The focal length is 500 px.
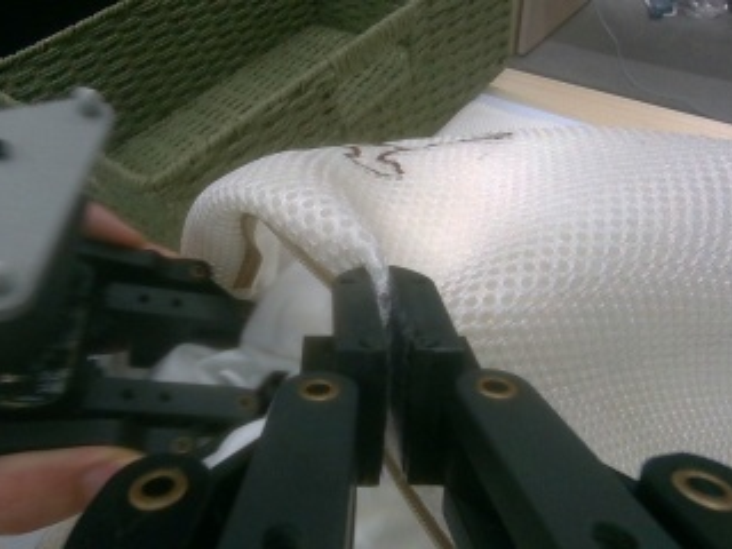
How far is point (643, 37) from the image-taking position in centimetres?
173.0

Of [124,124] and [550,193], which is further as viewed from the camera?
[124,124]

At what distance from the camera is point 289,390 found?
6.9 centimetres

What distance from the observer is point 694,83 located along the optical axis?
154.8 cm

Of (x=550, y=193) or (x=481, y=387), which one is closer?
(x=481, y=387)

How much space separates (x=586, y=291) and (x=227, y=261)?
0.385 feet

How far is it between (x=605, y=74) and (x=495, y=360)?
1.783 meters

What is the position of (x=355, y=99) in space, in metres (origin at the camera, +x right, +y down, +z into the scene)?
(-0.008, -0.123, 0.349)

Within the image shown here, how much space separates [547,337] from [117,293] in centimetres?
13.6

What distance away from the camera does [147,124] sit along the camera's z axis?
48.7 centimetres

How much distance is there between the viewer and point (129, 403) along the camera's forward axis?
141mm

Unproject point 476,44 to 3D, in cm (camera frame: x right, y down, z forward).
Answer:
(9.6, -20.1, 44.1)

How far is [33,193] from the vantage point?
4.04 inches

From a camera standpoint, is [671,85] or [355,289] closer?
[355,289]

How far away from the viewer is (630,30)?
176.3 cm

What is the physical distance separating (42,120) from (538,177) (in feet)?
0.478

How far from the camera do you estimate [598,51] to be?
1.700 meters
